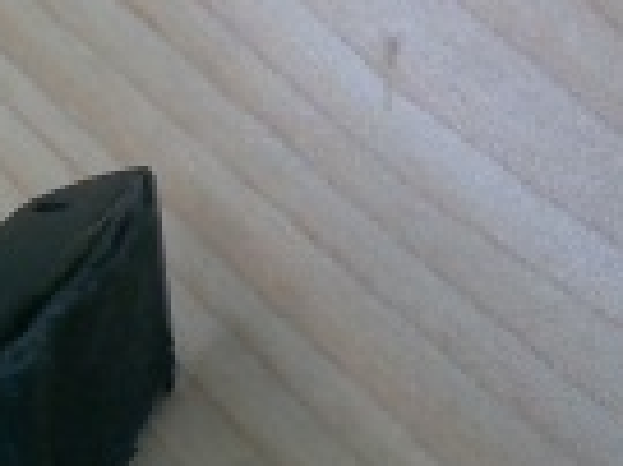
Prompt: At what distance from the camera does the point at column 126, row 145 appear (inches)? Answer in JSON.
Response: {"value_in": 4.7}

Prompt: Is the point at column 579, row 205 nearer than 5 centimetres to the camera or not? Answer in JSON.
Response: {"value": false}

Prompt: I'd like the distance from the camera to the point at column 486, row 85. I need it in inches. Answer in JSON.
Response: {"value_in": 4.6}

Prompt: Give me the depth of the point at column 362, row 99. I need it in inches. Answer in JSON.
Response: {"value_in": 4.7}

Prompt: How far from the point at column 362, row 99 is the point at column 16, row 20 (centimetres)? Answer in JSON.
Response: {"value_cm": 4.5}

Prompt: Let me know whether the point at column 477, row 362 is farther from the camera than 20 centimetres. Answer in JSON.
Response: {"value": false}

